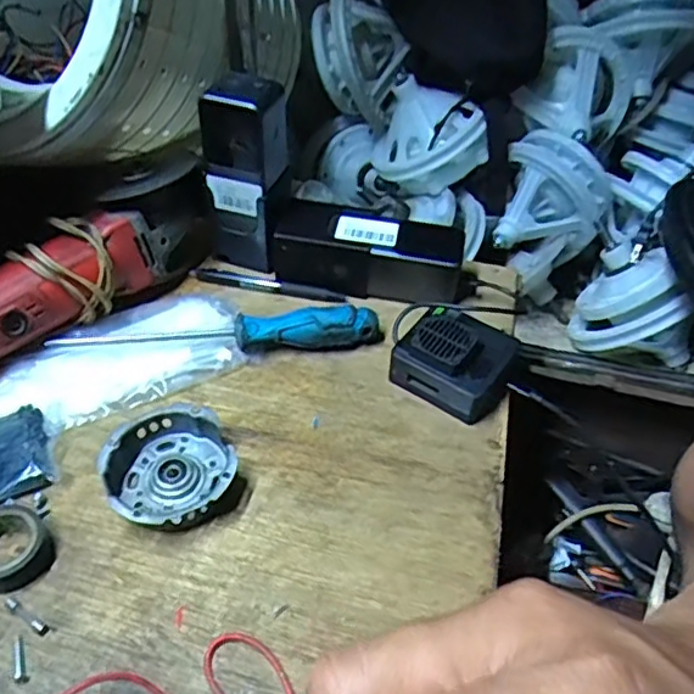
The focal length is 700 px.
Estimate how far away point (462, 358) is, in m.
0.51
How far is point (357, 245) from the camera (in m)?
0.58
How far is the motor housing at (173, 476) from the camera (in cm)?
46.3
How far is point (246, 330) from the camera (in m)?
0.53
